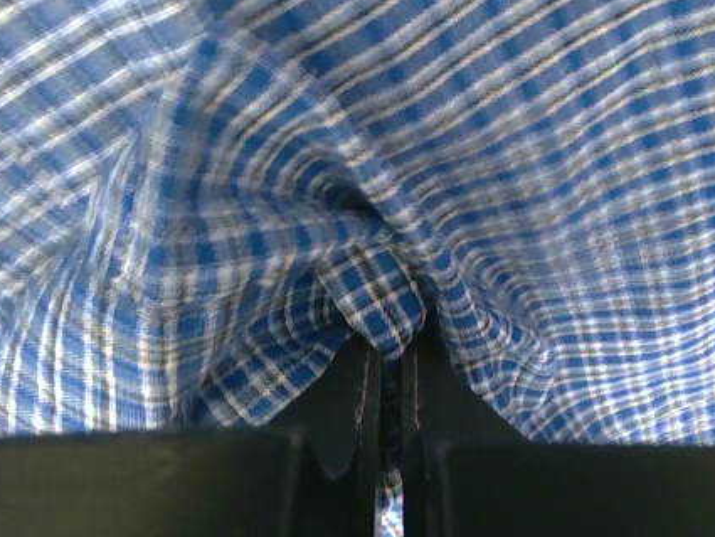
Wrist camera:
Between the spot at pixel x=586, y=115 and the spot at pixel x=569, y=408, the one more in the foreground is the spot at pixel x=586, y=115.
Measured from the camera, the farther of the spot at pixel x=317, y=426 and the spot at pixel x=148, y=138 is the spot at pixel x=148, y=138.
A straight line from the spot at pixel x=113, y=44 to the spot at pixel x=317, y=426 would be 7.2 cm long.
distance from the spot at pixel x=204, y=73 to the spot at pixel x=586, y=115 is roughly 7.1 cm
